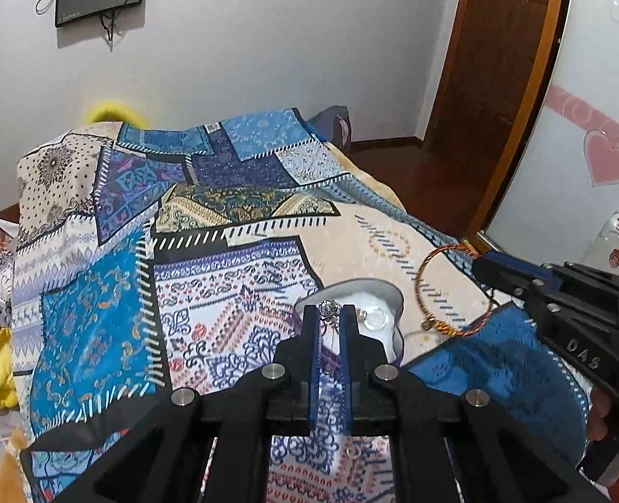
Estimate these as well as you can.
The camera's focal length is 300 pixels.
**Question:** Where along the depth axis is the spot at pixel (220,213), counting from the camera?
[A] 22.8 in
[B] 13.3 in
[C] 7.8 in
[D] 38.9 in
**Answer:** [B] 13.3 in

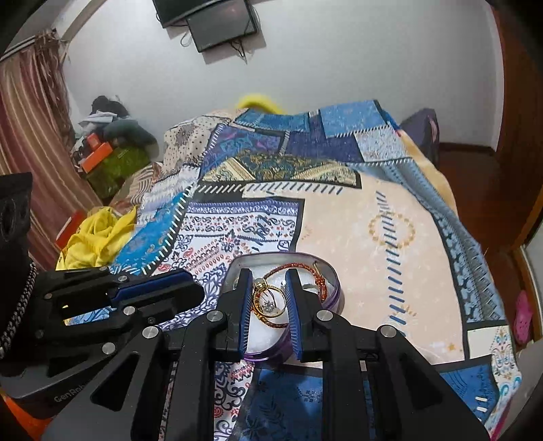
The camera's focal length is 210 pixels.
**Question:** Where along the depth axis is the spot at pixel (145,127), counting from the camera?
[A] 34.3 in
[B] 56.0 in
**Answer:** [B] 56.0 in

